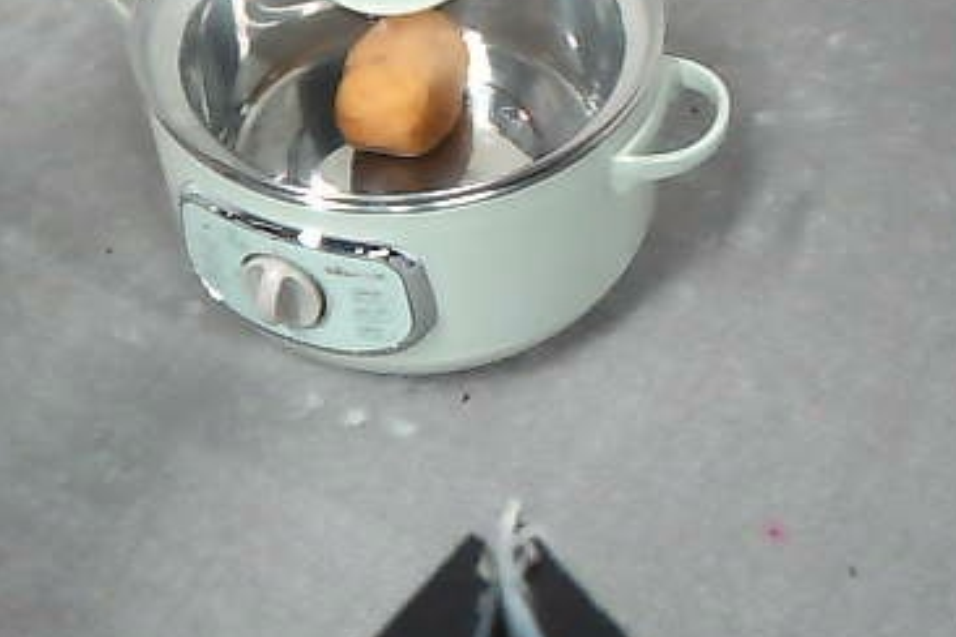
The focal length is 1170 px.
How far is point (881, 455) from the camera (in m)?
0.549
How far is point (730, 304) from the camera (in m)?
0.602
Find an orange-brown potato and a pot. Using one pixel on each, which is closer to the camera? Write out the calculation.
Orange-brown potato: at (406, 63), depth ≈ 56.3 cm
Pot: at (458, 257), depth ≈ 49.1 cm
Depths: 49.1 < 56.3
Closer: pot
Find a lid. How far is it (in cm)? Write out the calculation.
Location: (257, 3)
Opposite edges: (134, 31), (662, 31)
Size in pixels = 662 - 134 = 528 px
Physical size ≈ 24.2 cm
Distance = focal length · physical size / size in pixels = 1170 · 24.2 / 528 = 53.6 cm
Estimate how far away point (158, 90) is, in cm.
53.0
